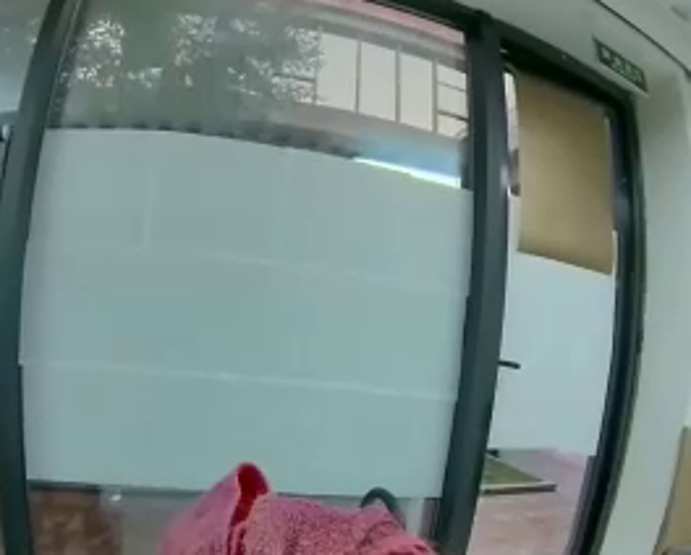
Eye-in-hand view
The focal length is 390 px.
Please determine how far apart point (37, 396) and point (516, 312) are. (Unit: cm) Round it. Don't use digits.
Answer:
One hundred seventy-five centimetres.
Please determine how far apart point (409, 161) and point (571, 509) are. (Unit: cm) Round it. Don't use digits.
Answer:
One hundred sixty-eight centimetres.
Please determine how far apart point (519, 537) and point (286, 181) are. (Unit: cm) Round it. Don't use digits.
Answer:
One hundred seventy-three centimetres.
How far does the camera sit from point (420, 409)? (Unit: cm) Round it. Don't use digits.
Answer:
One hundred thirty-seven centimetres.
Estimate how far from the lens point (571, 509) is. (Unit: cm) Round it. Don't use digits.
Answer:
One hundred fifty-four centimetres.
